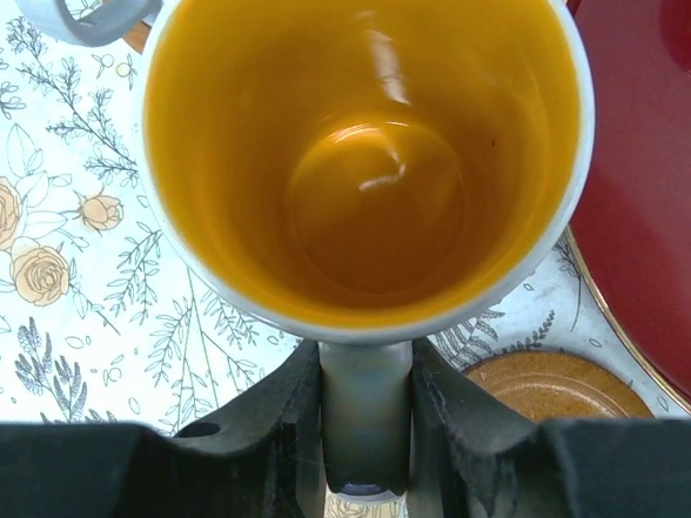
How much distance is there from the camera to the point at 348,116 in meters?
0.149

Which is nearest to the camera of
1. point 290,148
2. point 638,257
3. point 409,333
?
point 409,333

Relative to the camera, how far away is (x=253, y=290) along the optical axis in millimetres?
100

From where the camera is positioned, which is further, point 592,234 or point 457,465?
point 592,234

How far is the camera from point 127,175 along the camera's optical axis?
0.237 metres

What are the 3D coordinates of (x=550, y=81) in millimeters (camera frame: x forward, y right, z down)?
(100, 41, -35)

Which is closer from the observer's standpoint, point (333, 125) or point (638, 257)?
point (333, 125)

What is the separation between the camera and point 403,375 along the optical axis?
10.7cm

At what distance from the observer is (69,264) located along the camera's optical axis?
0.772 feet

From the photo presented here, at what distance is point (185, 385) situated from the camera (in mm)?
226

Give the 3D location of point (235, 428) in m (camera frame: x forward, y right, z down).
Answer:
(0.075, -0.016, 0.025)

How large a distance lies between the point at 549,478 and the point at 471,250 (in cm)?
9.8

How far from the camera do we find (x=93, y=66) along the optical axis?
24.4 centimetres

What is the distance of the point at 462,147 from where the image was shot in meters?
0.142

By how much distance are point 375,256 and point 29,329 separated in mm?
178

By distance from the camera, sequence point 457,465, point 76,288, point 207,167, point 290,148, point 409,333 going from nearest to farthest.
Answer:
point 457,465, point 409,333, point 207,167, point 290,148, point 76,288

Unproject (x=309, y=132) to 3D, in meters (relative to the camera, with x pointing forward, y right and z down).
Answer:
(0.148, -0.010, -0.036)

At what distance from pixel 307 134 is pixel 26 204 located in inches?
6.46

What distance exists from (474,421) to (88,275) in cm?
20.9

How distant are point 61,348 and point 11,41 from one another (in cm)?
14.7

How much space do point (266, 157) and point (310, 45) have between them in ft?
0.102

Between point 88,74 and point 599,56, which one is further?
point 88,74

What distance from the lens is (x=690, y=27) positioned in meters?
0.218
